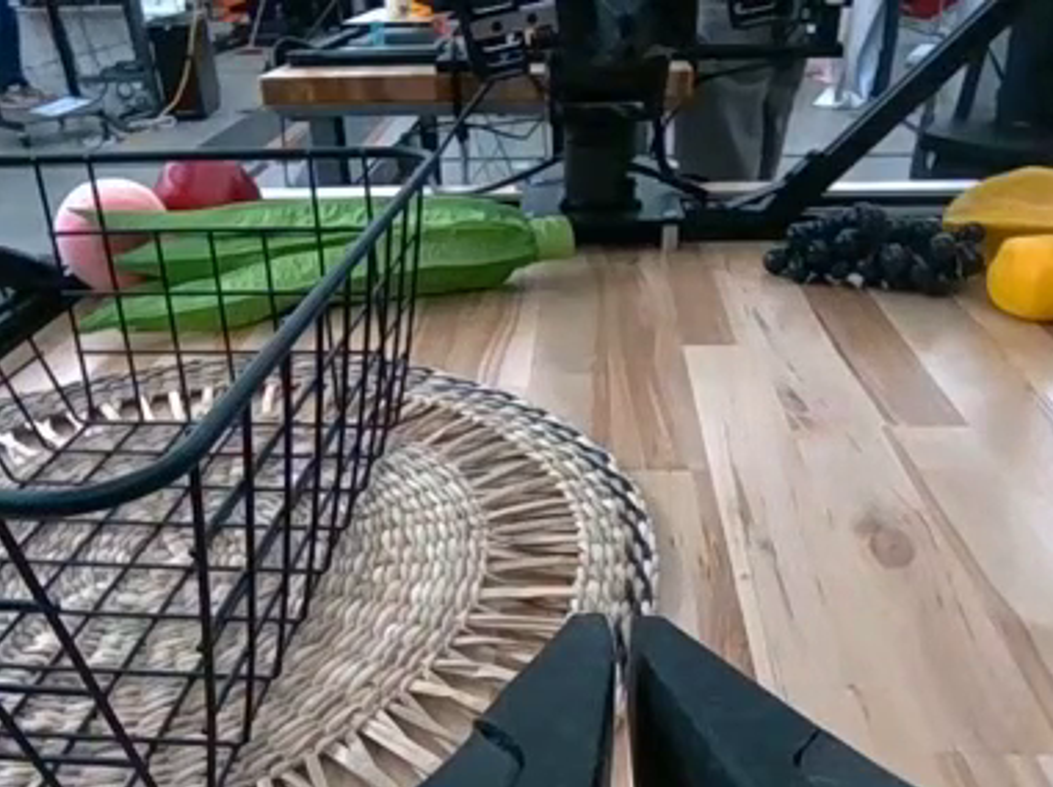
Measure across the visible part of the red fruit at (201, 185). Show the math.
Physical size ≈ 6.7 cm
Edges: (158, 185), (255, 185)
Size in the image = 255 - 158 = 97 px
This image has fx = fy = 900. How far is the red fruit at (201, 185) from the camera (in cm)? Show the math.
Depth = focal length * physical size / size in the image = 900 * 6.7 / 97 = 62.2 cm
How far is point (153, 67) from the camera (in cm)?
517.0
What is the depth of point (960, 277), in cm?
59.6
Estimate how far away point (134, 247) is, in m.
0.57
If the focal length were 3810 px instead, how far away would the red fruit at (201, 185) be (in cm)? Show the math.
Depth = focal length * physical size / size in the image = 3810 * 6.7 / 97 = 263.2 cm
